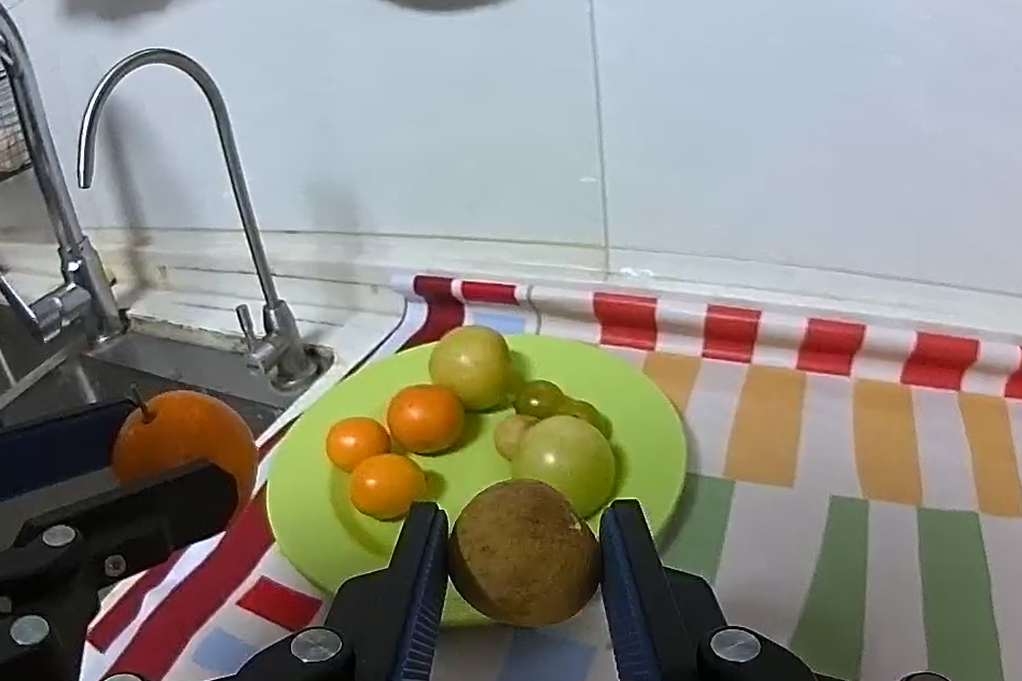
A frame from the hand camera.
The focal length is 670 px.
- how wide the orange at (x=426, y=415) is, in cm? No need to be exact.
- Roughly 4 cm
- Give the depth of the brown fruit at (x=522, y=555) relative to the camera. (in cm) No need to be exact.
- Roughly 11 cm
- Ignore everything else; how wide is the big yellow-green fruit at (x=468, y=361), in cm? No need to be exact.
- Roughly 5 cm
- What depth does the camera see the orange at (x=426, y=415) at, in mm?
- Roughly 346 mm
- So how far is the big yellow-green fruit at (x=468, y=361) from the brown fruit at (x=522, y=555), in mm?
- Roughly 262 mm
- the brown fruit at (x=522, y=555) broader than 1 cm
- Yes
